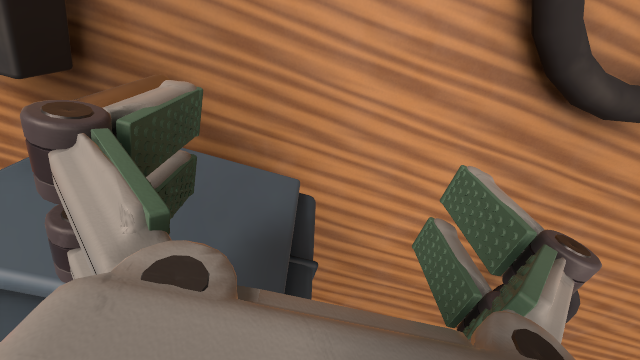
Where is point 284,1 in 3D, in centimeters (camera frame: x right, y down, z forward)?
(-3.4, -17.3, 27.2)

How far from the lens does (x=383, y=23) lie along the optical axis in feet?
0.919

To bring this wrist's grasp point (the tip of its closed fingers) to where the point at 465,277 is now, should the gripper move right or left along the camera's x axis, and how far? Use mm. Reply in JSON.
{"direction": "right", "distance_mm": 54}

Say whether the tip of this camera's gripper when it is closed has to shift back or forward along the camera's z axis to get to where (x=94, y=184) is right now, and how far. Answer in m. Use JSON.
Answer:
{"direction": "back", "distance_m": 0.075}

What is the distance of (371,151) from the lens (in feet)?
1.141

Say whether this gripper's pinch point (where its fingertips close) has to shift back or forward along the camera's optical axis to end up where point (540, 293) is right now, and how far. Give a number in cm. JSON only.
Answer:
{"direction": "back", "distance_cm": 6.9}

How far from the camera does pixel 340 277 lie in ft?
1.499

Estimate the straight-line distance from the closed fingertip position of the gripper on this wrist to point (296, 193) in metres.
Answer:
0.115

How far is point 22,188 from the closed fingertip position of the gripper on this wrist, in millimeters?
172

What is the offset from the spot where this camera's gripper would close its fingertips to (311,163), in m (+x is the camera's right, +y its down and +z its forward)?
(-0.012, -0.020, 0.228)

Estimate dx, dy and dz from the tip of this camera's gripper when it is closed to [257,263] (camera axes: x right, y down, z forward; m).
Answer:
(-0.038, 0.050, 0.035)

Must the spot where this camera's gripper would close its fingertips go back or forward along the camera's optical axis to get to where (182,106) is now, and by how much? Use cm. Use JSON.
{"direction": "back", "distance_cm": 3.4}

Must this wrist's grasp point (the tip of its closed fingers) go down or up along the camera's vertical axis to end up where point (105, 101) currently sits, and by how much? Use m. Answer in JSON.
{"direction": "up", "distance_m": 0.056}

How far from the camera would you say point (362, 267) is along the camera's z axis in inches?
17.53

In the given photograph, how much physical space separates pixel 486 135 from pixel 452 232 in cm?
26.0

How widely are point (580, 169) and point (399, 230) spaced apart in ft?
0.780

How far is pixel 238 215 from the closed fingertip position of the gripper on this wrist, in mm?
91

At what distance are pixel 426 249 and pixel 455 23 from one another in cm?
25.3

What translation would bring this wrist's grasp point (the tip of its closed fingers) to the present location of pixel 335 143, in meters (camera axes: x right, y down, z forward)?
(0.018, -0.044, 0.214)

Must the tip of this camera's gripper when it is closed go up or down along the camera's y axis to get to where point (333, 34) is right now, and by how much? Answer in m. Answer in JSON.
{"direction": "up", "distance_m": 0.147}
